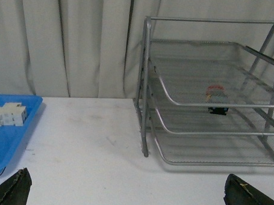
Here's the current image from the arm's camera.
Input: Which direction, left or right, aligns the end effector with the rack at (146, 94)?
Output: right
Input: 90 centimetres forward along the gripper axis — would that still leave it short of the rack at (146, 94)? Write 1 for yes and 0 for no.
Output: 0
